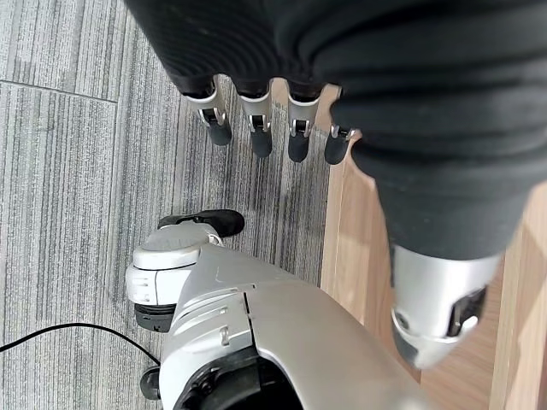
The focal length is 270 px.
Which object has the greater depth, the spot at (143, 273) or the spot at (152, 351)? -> The spot at (152, 351), I'd say.
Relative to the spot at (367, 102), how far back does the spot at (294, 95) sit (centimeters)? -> I'd say 7.4 cm.
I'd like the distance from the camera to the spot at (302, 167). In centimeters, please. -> Close to 69.1 cm.
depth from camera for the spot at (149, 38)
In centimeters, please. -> About 7.4 cm.
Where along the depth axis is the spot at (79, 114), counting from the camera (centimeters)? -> Somewhere near 51.7 cm.
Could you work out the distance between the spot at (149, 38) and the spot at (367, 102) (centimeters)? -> I get 6.2 cm.
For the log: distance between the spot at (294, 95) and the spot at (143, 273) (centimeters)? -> About 24.0 cm, straight-line.
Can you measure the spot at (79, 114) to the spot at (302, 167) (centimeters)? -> Roughly 48.5 cm in a straight line.
